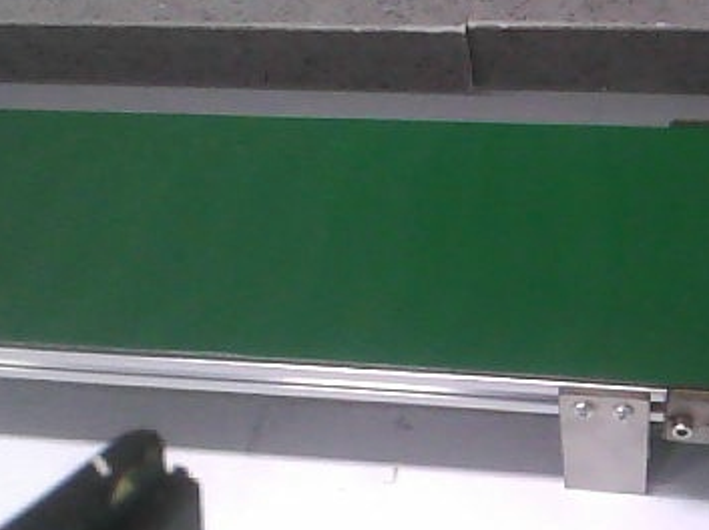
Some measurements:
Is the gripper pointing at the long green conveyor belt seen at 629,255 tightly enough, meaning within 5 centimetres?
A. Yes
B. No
B.
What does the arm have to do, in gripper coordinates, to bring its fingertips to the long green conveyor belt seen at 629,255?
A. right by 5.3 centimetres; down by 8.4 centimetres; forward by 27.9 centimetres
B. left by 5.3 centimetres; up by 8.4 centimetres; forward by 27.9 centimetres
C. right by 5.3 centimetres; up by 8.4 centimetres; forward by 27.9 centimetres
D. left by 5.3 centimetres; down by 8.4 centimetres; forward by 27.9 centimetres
A.
